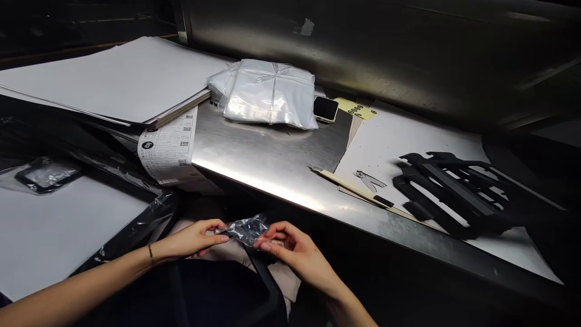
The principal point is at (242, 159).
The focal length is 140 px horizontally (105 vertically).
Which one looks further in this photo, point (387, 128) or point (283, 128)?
point (387, 128)

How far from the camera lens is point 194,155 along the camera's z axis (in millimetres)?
257

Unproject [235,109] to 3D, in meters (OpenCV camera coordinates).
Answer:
(-0.016, -0.147, 0.315)

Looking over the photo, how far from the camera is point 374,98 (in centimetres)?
47.9

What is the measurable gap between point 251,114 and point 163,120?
17.8cm

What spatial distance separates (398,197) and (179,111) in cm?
46.5

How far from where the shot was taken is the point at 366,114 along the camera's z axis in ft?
1.397

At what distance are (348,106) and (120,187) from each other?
79.6 cm

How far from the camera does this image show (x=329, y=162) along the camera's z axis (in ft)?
0.943

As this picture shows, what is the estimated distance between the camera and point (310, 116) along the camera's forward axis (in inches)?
13.19

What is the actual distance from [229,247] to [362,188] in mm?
340

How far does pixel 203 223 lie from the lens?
0.818 feet

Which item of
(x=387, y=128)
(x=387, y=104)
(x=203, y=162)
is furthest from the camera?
(x=387, y=104)

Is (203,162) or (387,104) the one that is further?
(387,104)

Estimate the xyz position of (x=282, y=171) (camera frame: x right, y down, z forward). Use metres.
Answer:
(0.071, 0.027, 0.260)

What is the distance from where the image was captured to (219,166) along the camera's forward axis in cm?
24.9

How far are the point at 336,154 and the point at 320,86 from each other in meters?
0.384

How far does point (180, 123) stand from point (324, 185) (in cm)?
32.2

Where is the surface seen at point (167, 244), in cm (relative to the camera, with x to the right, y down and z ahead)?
(-10.5, 15.7, 20.2)

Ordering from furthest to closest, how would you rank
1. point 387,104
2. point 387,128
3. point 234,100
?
1. point 387,104
2. point 387,128
3. point 234,100

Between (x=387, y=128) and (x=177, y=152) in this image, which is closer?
(x=177, y=152)

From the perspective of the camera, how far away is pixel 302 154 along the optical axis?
0.291 meters

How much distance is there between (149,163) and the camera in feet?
0.839
